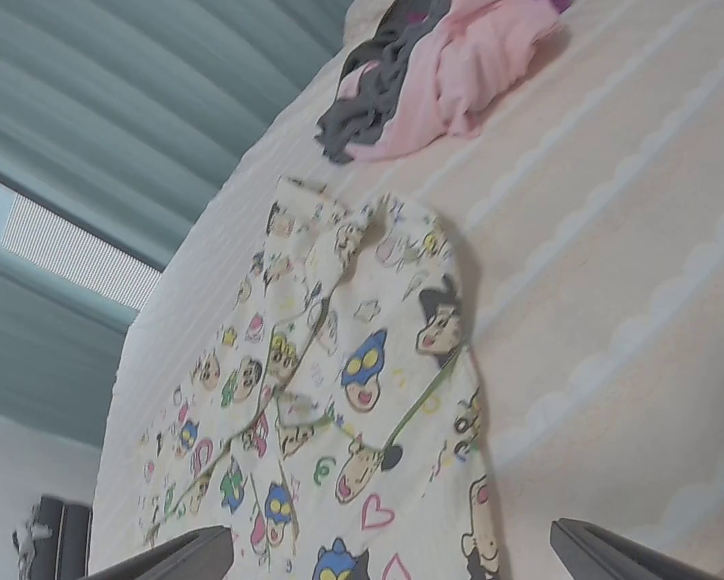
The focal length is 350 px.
(1) Which is nearer in depth, the spot at (336, 32) or the spot at (704, 307)?
Solution: the spot at (704, 307)
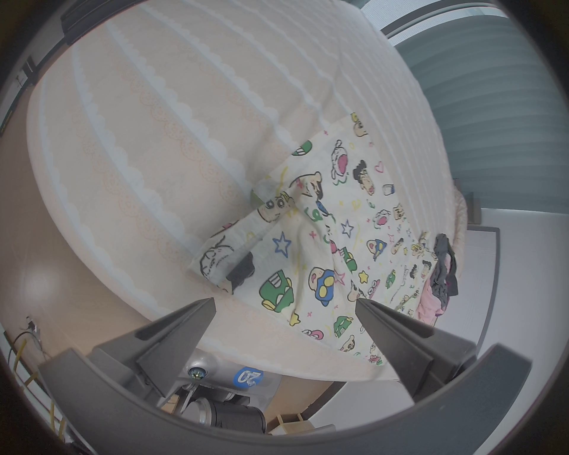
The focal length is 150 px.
(2) Which is nearer in depth, the spot at (231, 343) or the spot at (145, 189)?
Solution: the spot at (145, 189)
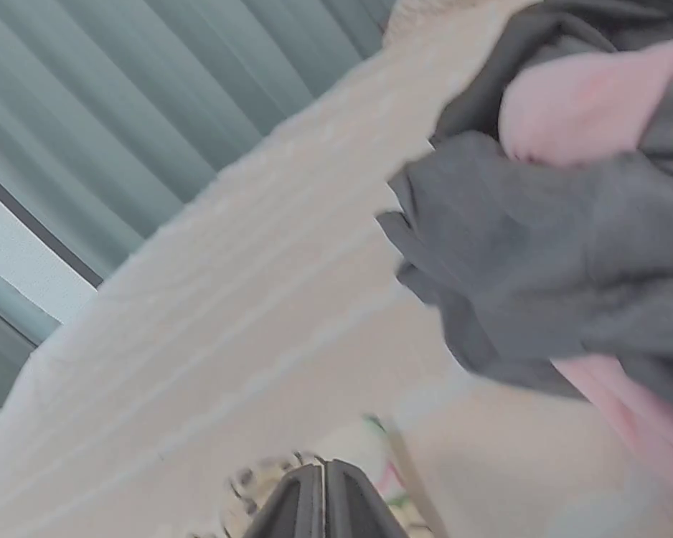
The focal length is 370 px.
(3) Which is nearer in depth, the spot at (408, 71) or the spot at (379, 172)?
Solution: the spot at (379, 172)
